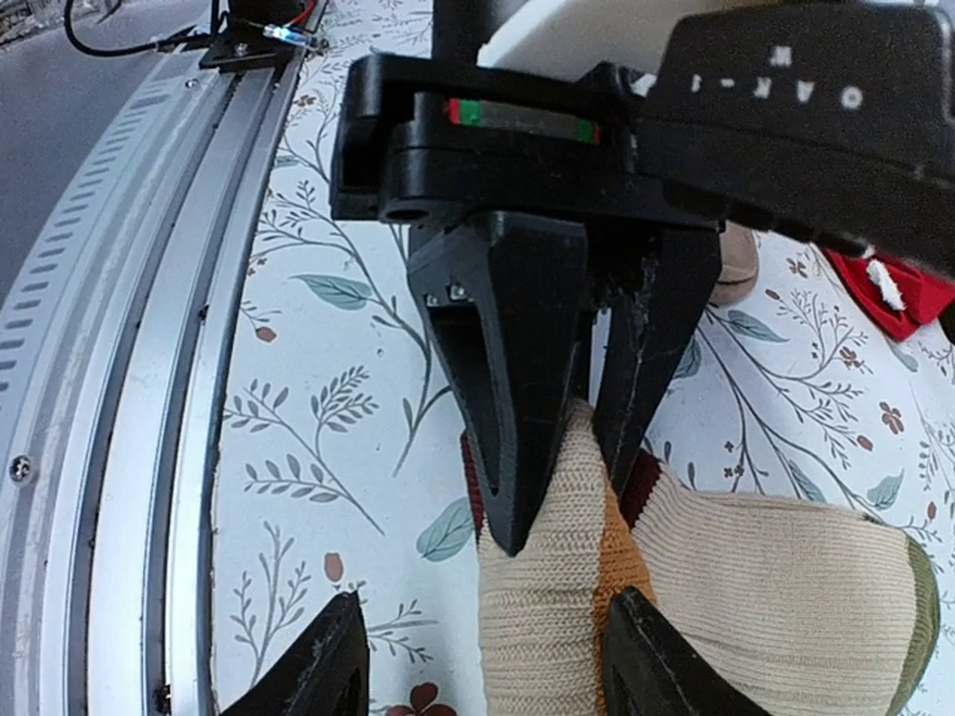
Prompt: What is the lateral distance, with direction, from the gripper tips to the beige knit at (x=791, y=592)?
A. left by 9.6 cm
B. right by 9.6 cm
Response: B

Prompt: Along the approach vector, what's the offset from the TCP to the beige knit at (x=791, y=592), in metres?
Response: 0.020 m

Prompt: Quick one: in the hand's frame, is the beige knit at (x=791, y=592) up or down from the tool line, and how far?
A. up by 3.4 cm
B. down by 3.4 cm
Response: B

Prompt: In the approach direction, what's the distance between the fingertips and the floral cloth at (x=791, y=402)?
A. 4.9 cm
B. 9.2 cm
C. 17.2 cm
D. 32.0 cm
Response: B

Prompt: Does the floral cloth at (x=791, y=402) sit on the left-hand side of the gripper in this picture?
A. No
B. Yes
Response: A

